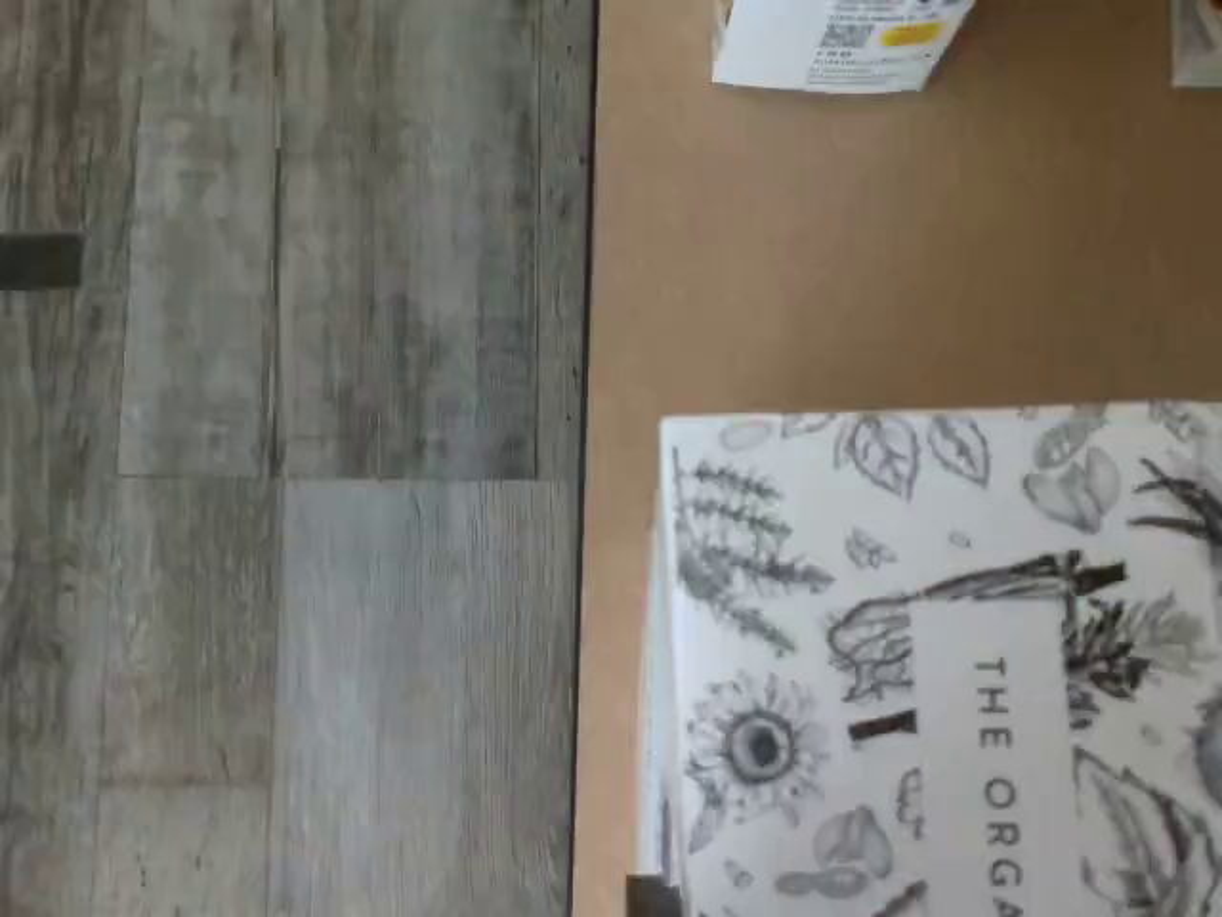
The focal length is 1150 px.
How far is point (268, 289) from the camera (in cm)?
38.4
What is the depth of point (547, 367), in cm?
38.4
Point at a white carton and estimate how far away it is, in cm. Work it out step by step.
Location: (812, 46)
Edges: (715, 46), (946, 46)
Apparent size = 946 - 715 = 231 px
Physical size ~ 5.8 cm
Distance = focal length * physical size / apparent size = 1150 * 5.8 / 231 = 28.9 cm
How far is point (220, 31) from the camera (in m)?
0.394
